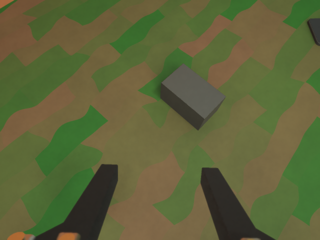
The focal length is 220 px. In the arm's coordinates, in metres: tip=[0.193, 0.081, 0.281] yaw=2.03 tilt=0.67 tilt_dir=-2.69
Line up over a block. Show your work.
Block: pixel (190, 96)
Where the gripper would land if lowered vertically: (155, 198)
Gap right in the image ≈ 0.053 m
Gap up in the image ≈ 0.160 m
Image right, in the arm's axes = (cos(yaw), sin(yaw)) = (cos(2.03), sin(2.03)) = (-0.443, 0.896)
Image up, in the arm's axes = (-sin(yaw), cos(yaw)) = (-0.896, -0.443)
Move = gap right * image right + gap up * image up = 0.053 * (-0.443, 0.896) + 0.160 * (-0.896, -0.443) = (-0.167, -0.023) m
Target = tip + move = (0.193, 0.081) + (-0.167, -0.023) = (0.026, 0.058) m
Distance to move = sqrt((-0.167)^2 + (-0.023)^2) = 0.169 m
Lined up before moving (within 0.02 m)? 0.169 >= 0.02, so no
